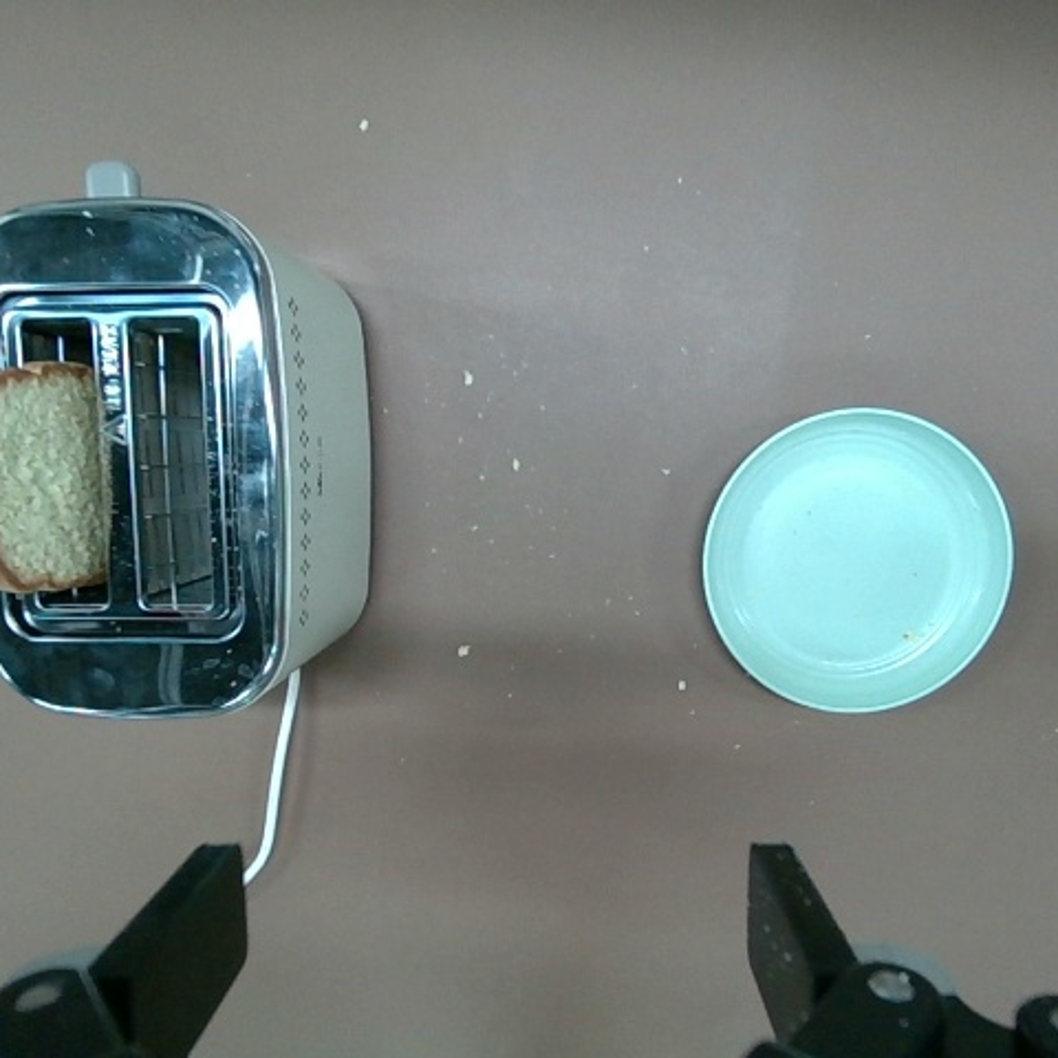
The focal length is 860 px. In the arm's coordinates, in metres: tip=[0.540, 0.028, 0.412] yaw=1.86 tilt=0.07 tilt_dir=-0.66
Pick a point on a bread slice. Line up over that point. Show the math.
Bread slice: pixel (25, 452)
Where the gripper would land: (576, 549)
Gap right in the picture ≈ -0.237 m
Gap up in the picture ≈ 0.077 m
Picture right, in the arm's axes = (cos(yaw), sin(yaw)) = (cos(1.86), sin(1.86)) = (-0.285, 0.958)
Picture up, in the arm's axes = (-sin(yaw), cos(yaw)) = (-0.958, -0.285)
Move = gap right × picture right + gap up × picture up = -0.237 × (-0.285, 0.958) + 0.077 × (-0.958, -0.285) = (-0.006, -0.249) m
Goal = tip + move = (0.540, 0.028) + (-0.006, -0.249) = (0.534, -0.221) m
Length of the move = √((-0.006)² + (-0.249)²) = 0.249 m
Lined up before the move (within 0.02 m)? 0.249 ≥ 0.02, so no
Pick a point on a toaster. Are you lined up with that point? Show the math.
Toaster: pixel (221, 347)
Where the gripper would land: (576, 549)
Gap right in the picture ≈ -0.155 m
Gap up in the picture ≈ 0.122 m
Picture right, in the arm's axes = (cos(yaw), sin(yaw)) = (cos(1.86), sin(1.86)) = (-0.285, 0.958)
Picture up, in the arm's axes = (-sin(yaw), cos(yaw)) = (-0.958, -0.285)
Move = gap right × picture right + gap up × picture up = -0.155 × (-0.285, 0.958) + 0.122 × (-0.958, -0.285) = (-0.073, -0.183) m
Goal = tip + move = (0.540, 0.028) + (-0.073, -0.183) = (0.467, -0.155) m
Length of the move = √((-0.073)² + (-0.183)²) = 0.197 m
Lined up (within 0.02 m)? 0.197 ≥ 0.02, so no
